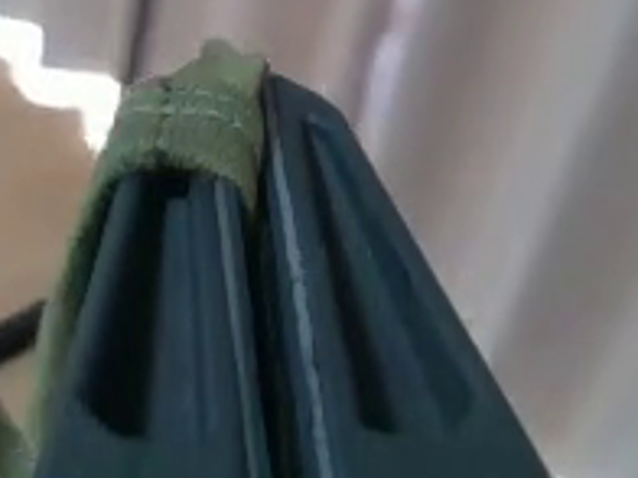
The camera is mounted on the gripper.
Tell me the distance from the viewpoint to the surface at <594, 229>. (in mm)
~939 millimetres
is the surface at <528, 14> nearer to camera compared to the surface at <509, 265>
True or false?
True
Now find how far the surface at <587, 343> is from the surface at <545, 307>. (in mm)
~50 millimetres
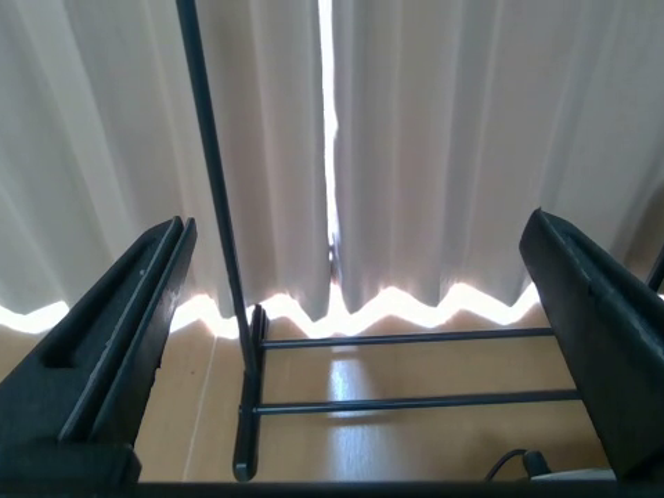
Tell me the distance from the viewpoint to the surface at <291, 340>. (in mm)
~1027 millimetres
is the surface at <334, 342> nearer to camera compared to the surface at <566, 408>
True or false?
False
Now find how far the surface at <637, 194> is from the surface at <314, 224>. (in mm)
~648 millimetres
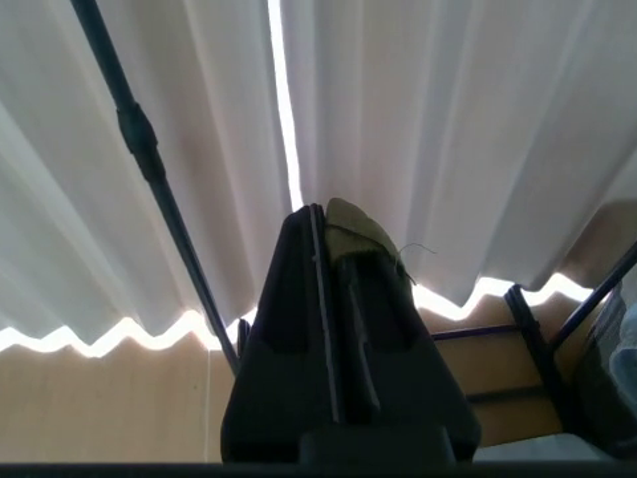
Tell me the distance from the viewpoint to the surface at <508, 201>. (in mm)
~886 millimetres
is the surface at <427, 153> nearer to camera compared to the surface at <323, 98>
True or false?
False
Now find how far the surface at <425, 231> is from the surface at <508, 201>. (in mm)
~182 millimetres
